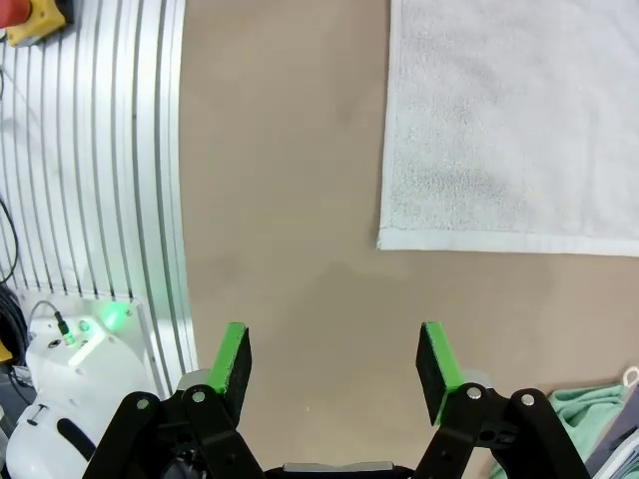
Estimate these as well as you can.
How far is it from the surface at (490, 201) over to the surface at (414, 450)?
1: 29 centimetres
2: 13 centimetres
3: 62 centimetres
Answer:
1
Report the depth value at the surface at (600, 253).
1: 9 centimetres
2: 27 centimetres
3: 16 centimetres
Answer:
2
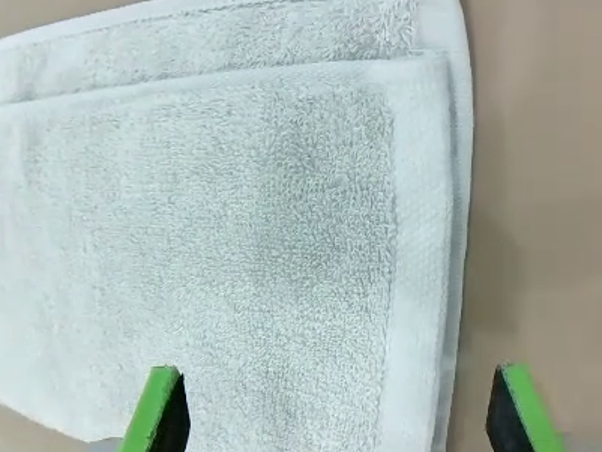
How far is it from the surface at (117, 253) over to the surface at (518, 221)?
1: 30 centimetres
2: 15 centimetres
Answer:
2
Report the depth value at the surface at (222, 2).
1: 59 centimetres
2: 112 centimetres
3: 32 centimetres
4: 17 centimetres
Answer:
4
